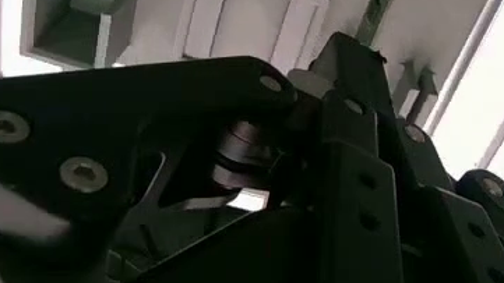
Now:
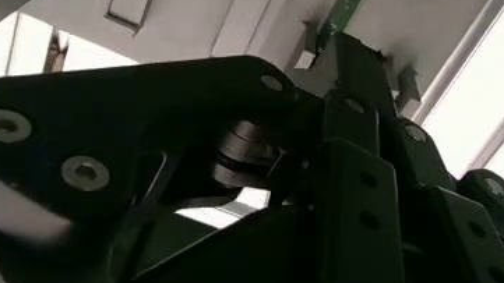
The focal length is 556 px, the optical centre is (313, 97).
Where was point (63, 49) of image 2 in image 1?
hidden
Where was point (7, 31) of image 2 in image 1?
hidden
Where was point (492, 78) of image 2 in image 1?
[496, 70]
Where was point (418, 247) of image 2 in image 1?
on the gripper
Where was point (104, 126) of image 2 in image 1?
on the gripper
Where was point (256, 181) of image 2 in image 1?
on the gripper
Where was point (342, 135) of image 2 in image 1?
on the gripper
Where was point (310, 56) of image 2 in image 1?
hidden
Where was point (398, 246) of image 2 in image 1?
on the gripper
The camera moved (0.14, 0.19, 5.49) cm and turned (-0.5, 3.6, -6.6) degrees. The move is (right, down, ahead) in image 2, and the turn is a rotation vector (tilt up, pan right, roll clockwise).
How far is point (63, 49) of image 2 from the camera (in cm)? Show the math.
Same point in image 1: hidden, so can't triangulate
Depth by eye ≈ 24.6 cm
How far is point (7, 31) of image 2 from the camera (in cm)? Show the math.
Same point in image 1: hidden, so can't triangulate
Depth by eye ≈ 24.1 cm
